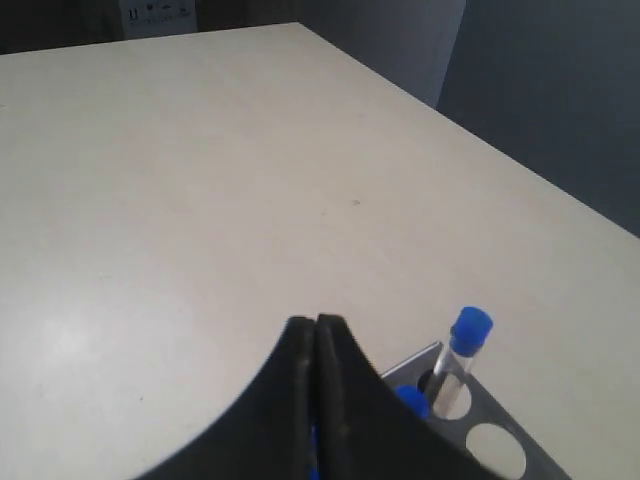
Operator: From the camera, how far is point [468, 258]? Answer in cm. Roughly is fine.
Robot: 38 cm.
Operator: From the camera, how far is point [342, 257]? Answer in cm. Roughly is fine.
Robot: 37 cm.
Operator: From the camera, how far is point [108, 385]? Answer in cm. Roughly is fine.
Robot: 27 cm.
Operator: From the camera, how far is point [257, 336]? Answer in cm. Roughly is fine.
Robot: 30 cm.
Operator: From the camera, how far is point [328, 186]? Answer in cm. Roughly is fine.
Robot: 43 cm.
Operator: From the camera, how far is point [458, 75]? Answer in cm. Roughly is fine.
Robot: 92 cm.
